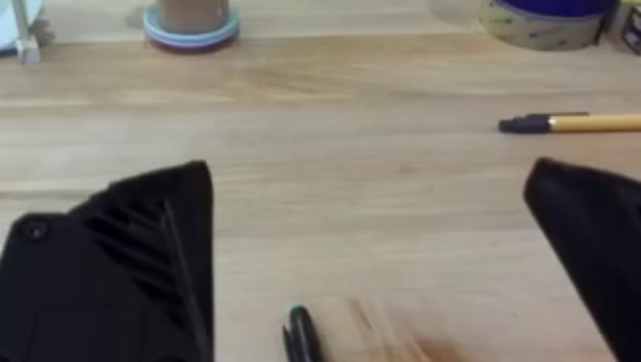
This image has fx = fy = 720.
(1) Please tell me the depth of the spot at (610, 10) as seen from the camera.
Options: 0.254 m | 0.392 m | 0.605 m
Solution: 0.605 m
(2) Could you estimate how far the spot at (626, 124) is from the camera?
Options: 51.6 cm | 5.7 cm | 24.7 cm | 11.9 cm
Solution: 51.6 cm
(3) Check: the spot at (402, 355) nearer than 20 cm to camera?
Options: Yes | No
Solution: No
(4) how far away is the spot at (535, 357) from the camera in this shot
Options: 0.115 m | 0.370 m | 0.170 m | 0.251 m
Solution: 0.370 m
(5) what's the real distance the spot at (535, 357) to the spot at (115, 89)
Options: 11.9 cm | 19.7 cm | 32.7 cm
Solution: 32.7 cm
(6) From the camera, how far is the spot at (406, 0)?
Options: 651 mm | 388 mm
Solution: 651 mm
